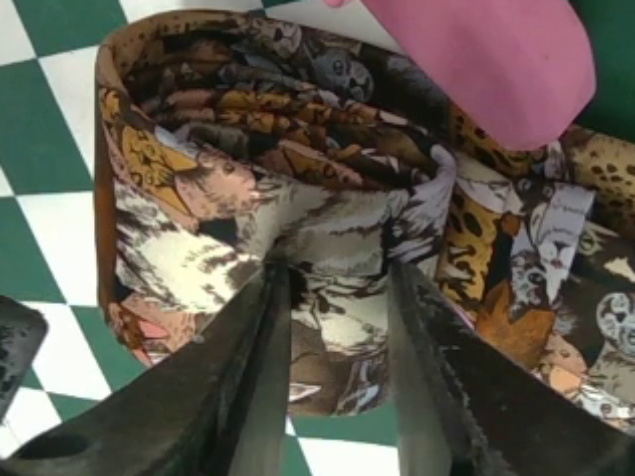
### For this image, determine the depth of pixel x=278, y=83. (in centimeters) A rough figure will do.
16 centimeters, roughly.

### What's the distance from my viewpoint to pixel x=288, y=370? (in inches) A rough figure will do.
The depth is 6 inches.

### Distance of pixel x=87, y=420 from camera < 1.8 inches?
no

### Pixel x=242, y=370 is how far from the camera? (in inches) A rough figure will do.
Around 4 inches.

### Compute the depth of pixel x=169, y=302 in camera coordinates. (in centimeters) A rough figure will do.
Maybe 16 centimeters.

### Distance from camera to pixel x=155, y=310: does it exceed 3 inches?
yes

